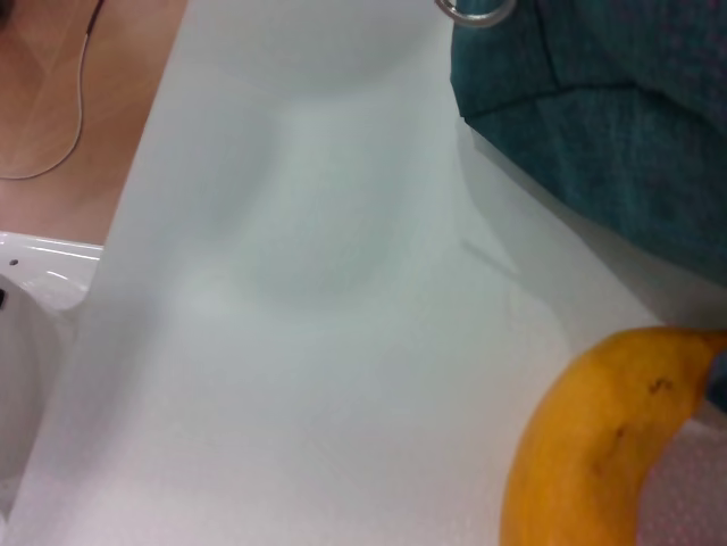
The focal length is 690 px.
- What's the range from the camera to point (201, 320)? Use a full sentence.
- In camera coordinates, point (201, 320) has a depth of 259 mm.
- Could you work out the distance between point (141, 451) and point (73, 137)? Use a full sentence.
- Going straight from point (141, 451) to point (73, 137) covers 1068 mm.
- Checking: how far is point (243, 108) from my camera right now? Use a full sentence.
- From the look of it, point (243, 108) is 285 mm from the camera.
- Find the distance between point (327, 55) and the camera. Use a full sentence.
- The estimated depth of point (327, 55) from the camera is 287 mm.
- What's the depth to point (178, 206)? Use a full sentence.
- Point (178, 206) appears at a camera distance of 274 mm.
